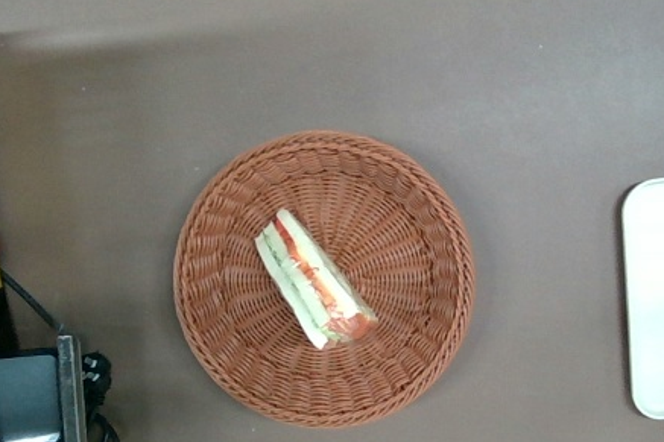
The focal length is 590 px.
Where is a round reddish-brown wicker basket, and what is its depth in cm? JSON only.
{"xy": [218, 337], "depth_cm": 60.5}
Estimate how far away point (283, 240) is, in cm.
56.6
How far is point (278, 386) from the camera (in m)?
0.62
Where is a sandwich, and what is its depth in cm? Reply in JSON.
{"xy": [313, 280], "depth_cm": 53.1}
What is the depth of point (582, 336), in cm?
64.2
